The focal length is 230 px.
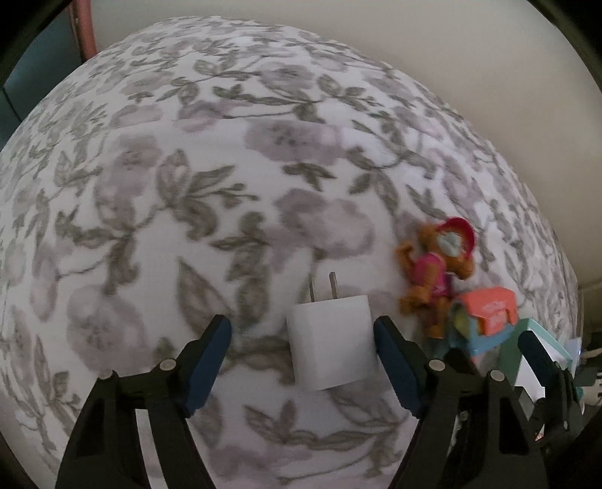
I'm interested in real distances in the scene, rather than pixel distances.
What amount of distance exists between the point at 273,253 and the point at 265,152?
7.6 centimetres

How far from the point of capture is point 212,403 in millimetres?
103

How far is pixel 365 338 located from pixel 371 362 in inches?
0.51

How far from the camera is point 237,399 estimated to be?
10.7 centimetres

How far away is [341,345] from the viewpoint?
0.104 metres

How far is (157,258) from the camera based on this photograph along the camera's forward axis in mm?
119

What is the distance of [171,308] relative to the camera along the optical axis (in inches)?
4.47

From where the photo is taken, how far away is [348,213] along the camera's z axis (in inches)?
5.96

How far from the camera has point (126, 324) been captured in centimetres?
10.4

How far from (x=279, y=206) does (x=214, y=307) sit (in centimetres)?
7.2

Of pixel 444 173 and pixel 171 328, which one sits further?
pixel 444 173

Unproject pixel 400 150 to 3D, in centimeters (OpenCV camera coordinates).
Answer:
(8.9, -9.7, 17.7)

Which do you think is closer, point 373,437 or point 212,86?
point 373,437

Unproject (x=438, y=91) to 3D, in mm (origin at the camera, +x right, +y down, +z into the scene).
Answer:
(235, -286, 263)

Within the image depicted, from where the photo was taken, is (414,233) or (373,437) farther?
(414,233)

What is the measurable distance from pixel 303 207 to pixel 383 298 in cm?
7.7

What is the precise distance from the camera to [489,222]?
183mm
